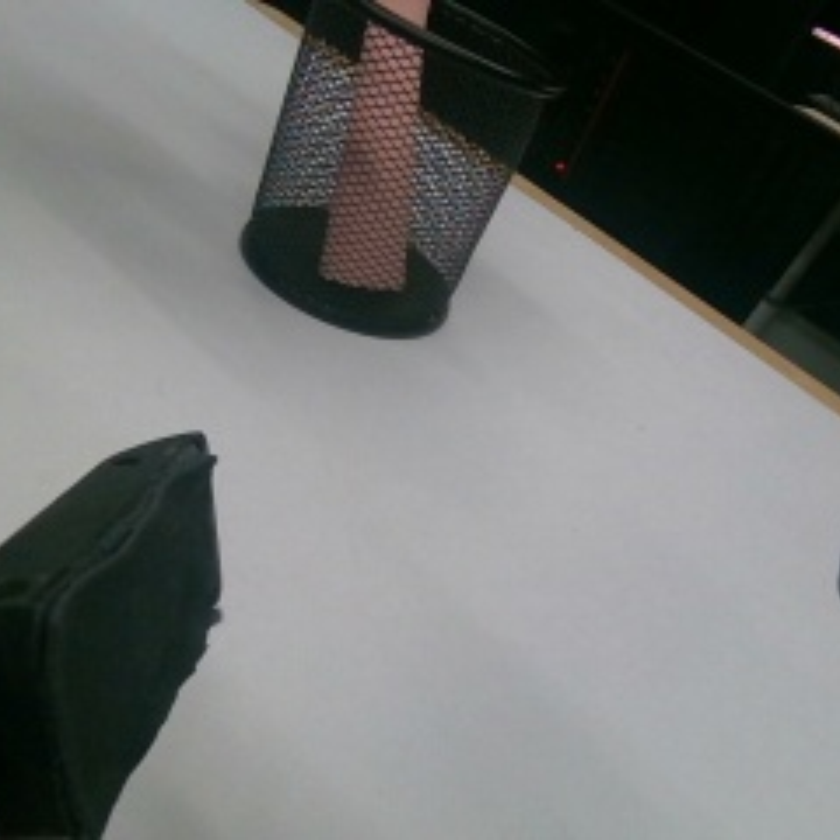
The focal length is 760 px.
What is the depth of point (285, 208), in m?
0.26
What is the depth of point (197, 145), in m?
0.33
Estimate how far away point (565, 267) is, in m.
0.40
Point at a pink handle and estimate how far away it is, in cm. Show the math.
Pixel: (369, 159)
Endpoints: (346, 153), (415, 165)
Span in the image = √((415 − 346)² + (165 − 153)²) = 70 px
Real span ≈ 2.2 cm
Depth = focal length × real span / span in the image = 760 × 2.2 / 70 = 23.9 cm
